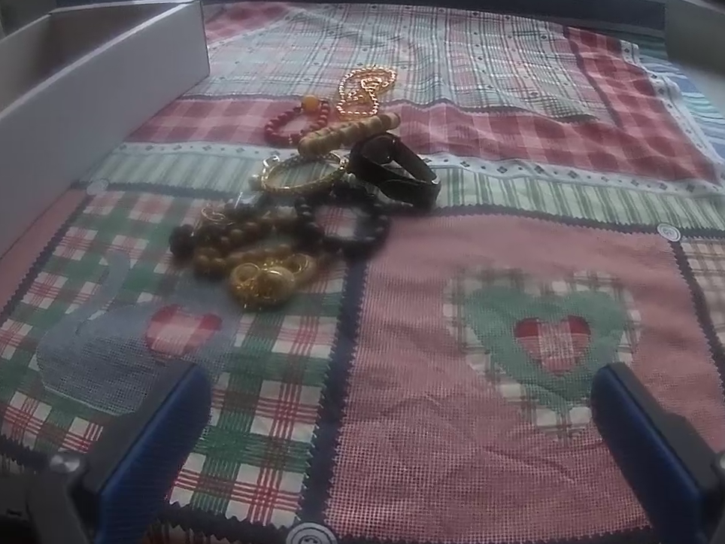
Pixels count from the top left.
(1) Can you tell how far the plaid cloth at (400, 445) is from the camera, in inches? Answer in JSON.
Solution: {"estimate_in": 8.0}
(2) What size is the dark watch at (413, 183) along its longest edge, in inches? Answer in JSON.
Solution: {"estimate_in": 2.8}
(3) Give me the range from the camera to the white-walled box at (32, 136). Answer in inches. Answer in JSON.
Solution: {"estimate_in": 11.1}
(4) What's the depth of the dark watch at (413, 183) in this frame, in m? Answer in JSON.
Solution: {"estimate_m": 0.329}
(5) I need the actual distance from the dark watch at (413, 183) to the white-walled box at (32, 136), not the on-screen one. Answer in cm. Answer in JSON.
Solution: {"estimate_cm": 31.2}
